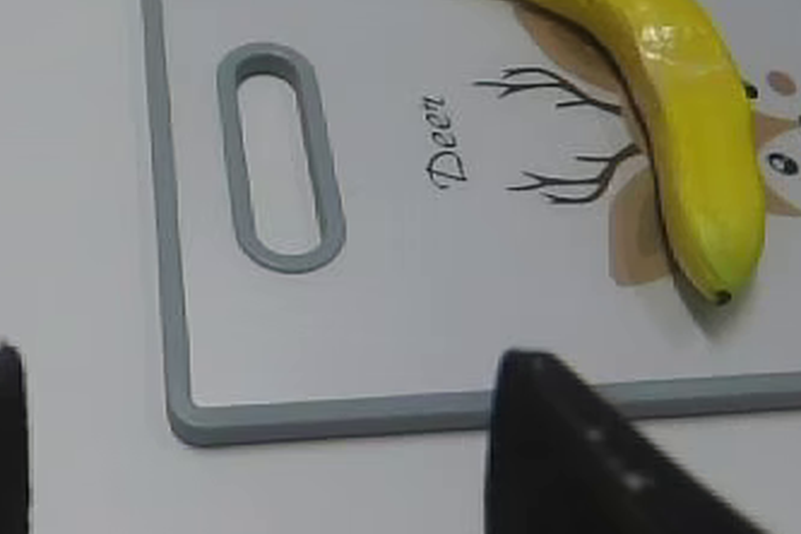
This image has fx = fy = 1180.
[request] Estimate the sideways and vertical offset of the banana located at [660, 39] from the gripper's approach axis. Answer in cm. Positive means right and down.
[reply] 15.8, 5.5
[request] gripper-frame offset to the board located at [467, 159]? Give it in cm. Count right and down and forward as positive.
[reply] 8.5, 9.8, 31.7
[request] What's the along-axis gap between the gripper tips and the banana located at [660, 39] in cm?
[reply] 33.4
